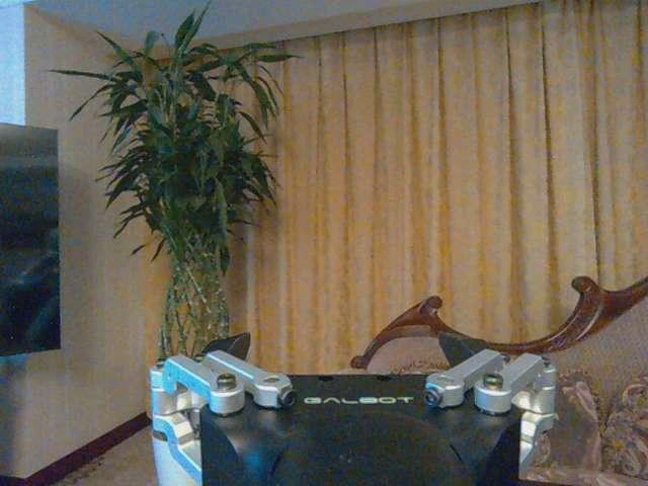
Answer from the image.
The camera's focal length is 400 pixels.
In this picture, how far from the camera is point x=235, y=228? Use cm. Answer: about 233.7 cm
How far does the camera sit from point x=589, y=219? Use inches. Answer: about 76.3 in
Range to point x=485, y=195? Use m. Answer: about 2.070 m
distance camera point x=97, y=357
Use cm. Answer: about 221.7 cm
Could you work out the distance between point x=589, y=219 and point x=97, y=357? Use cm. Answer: about 269.8 cm
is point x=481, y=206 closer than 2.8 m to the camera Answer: yes
